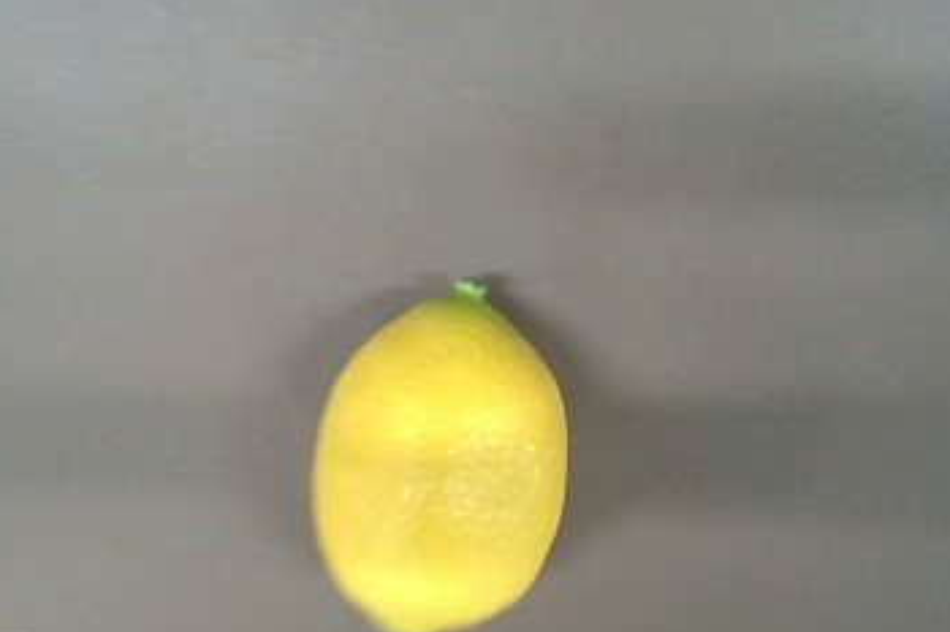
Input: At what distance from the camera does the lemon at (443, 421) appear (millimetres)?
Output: ~235 mm
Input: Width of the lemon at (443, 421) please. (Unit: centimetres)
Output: ~6.8 cm
